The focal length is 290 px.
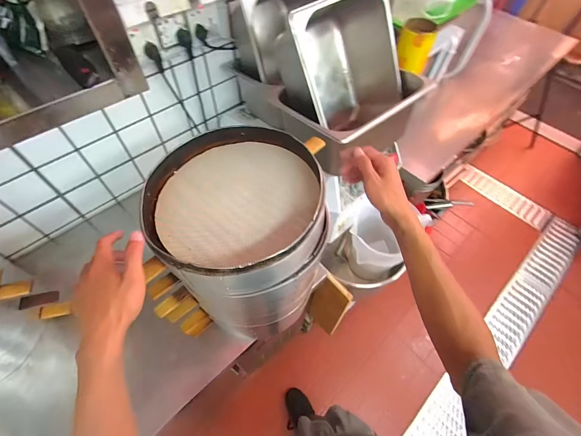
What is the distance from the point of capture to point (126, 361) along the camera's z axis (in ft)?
2.154

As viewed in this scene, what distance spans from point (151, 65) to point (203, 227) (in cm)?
50.6

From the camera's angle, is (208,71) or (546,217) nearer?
(208,71)

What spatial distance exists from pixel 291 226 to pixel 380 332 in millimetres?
1265

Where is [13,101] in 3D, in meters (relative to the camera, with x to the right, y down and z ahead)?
(-0.429, -0.179, 0.452)

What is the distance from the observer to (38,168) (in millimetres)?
703

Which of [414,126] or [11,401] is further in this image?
[414,126]

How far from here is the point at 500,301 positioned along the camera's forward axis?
1.624 meters

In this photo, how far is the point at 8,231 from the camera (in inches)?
28.94

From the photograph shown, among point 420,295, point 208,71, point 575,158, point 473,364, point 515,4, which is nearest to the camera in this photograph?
point 473,364

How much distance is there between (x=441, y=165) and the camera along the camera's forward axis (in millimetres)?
1312

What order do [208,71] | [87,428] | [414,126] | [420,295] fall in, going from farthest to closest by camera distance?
[414,126] → [208,71] → [420,295] → [87,428]

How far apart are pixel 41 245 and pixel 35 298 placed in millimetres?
246

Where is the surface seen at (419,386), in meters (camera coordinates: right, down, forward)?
(0.600, 0.783, 1.362)

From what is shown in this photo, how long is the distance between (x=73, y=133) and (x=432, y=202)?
1.494 m

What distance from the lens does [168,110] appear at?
32.74 inches

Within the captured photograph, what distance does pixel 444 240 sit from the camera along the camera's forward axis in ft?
5.965

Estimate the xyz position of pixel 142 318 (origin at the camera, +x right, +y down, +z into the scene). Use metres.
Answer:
(-0.356, 0.242, 0.701)

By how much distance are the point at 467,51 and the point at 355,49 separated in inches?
29.51

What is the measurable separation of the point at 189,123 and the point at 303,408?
3.866 feet

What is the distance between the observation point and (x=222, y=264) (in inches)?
16.72

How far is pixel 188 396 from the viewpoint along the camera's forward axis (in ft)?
2.160

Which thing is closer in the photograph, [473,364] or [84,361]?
[84,361]
